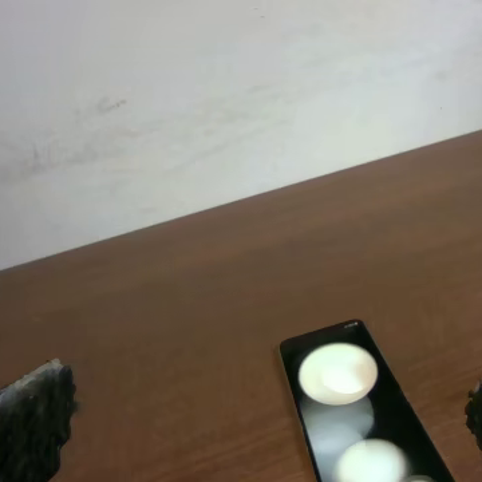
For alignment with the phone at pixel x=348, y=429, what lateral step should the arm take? Right 0.043 m
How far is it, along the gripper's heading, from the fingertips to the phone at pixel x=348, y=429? Approximately 0.126 m
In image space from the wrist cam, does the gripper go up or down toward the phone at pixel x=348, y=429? Down
